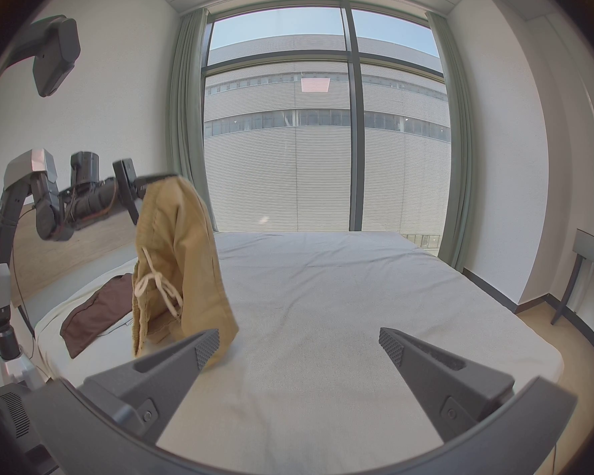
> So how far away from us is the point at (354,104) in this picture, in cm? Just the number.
121.1
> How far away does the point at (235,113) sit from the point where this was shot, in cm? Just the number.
133.8
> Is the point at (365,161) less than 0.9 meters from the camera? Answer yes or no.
no
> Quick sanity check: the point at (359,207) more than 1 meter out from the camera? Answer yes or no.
yes
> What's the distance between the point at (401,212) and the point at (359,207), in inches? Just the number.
16.8
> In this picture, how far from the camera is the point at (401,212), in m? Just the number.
1.435
